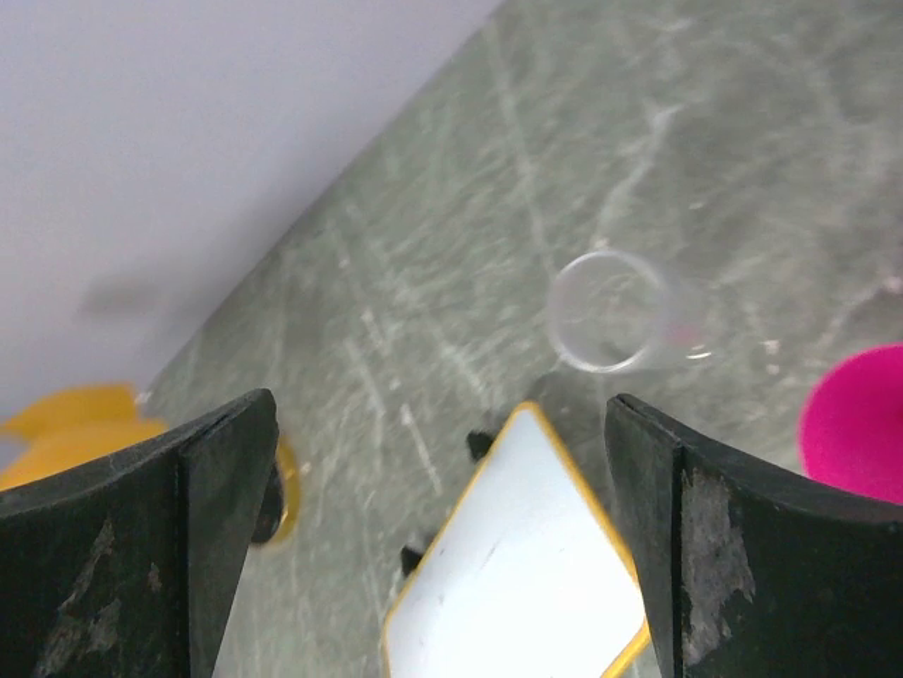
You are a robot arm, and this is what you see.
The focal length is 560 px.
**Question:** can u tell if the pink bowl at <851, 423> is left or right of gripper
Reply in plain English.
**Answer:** For the pink bowl at <851, 423>, it's right.

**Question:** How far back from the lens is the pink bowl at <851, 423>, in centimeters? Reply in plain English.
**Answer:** 24.3 cm.

